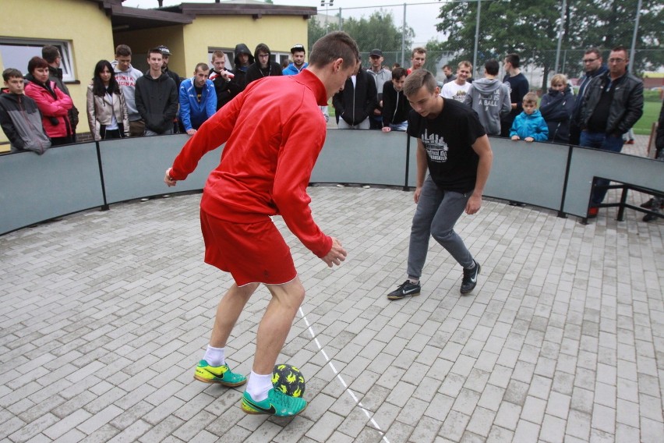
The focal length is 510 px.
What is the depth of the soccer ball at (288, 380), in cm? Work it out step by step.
Edge pixels: (289, 364), (289, 395)
Real span ≈ 18.5 cm
Span in pixels = 395 − 364 = 31 px
Distance = focal length × real span / span in pixels = 510 × 18.5 / 31 = 304.4 cm
